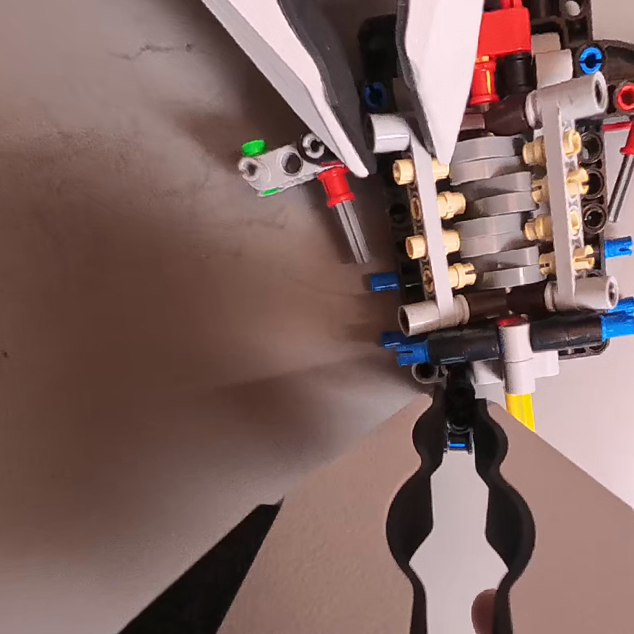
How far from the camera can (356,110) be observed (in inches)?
5.39

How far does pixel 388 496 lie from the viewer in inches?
3.68

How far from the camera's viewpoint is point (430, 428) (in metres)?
0.117

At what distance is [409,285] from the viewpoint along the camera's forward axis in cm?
16.3

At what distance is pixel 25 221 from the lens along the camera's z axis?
0.199 meters

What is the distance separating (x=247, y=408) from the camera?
0.617 feet

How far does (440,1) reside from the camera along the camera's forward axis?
11.2 cm

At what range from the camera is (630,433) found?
159mm
